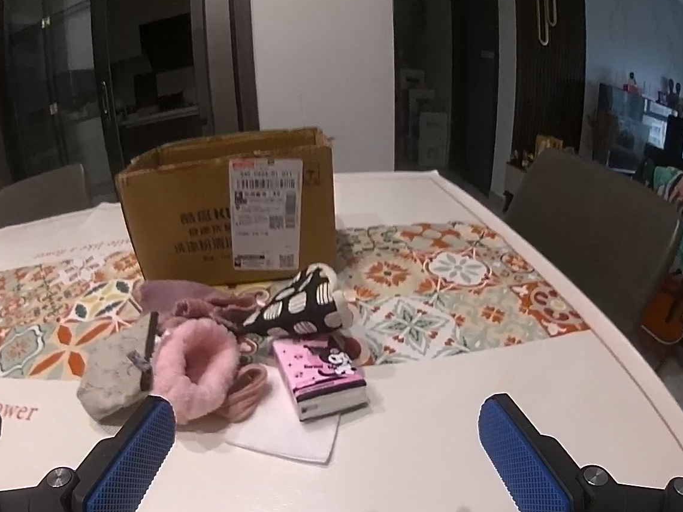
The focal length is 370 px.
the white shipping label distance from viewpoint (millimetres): 358
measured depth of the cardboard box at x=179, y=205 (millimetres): 355
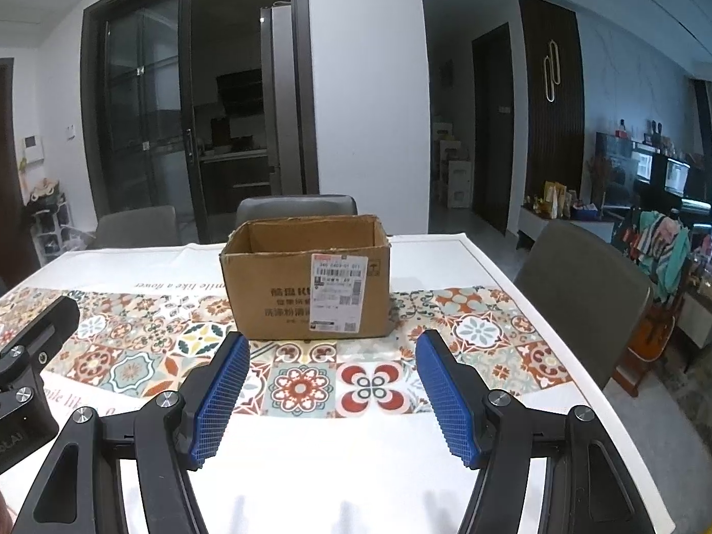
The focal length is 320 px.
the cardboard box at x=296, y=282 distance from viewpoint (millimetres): 421
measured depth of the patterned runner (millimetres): 453
